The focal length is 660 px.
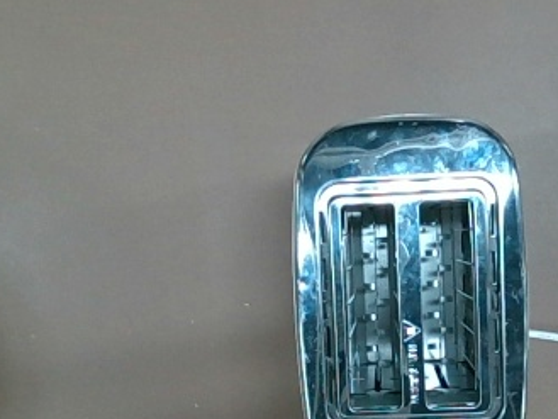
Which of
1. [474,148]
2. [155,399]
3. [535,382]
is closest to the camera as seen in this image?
[474,148]

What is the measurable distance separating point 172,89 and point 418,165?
29.8 cm

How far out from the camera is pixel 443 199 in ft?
1.39

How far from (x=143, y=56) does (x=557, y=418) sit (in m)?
0.51

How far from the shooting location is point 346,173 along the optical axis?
0.43 metres

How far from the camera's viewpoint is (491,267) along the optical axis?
0.42 m

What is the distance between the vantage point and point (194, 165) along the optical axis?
634mm

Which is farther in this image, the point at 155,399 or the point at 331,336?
the point at 155,399

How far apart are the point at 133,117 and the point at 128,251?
0.12 m

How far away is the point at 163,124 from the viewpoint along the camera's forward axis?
2.098 feet

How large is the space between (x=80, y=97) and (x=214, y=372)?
286mm

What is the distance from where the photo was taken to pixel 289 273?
61.7 cm

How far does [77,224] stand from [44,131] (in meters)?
0.09

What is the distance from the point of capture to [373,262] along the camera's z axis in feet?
1.54

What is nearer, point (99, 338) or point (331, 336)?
point (331, 336)

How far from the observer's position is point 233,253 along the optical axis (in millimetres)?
625

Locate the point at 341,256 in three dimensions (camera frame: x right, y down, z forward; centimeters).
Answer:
(4.2, 3.2, 43.5)

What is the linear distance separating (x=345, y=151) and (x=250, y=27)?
246 mm

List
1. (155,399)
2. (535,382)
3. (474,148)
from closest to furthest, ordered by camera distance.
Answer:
(474,148)
(535,382)
(155,399)

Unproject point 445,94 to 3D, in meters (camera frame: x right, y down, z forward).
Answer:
(0.153, -0.105, 0.600)

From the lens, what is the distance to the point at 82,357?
645 mm

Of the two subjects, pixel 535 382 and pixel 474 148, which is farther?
pixel 535 382

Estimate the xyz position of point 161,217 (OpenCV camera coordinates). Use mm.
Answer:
(-108, 9, 637)
